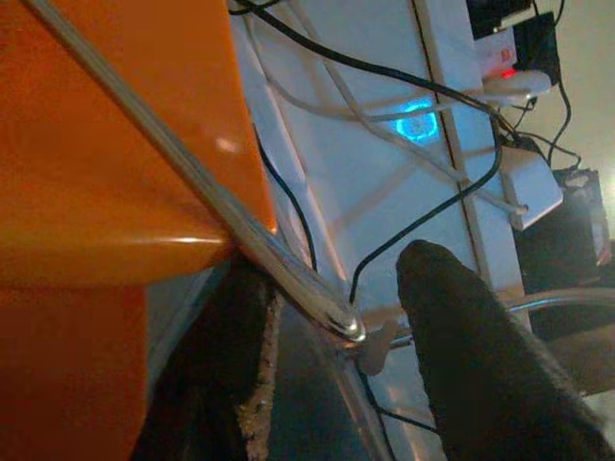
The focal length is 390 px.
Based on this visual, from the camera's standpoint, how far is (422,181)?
42.1 cm

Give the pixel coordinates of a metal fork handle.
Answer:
(280, 259)

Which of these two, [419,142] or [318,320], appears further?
[419,142]

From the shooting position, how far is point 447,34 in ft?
1.17

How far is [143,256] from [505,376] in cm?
6.4

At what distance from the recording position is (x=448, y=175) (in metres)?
0.41

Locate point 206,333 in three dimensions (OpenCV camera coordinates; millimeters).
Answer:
(-18, 17, 65)

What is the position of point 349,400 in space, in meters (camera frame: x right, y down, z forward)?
(0.047, 0.204, 0.472)

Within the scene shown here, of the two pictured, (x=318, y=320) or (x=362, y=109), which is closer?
(x=318, y=320)

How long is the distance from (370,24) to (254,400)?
37.4 cm

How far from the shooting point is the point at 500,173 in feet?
1.32

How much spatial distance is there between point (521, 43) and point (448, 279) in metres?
0.43

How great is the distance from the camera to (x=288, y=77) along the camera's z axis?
1.307 feet

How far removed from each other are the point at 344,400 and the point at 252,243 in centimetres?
45.0

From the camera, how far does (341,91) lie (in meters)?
0.40

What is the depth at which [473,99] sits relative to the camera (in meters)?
0.37

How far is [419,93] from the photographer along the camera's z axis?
37.9 centimetres
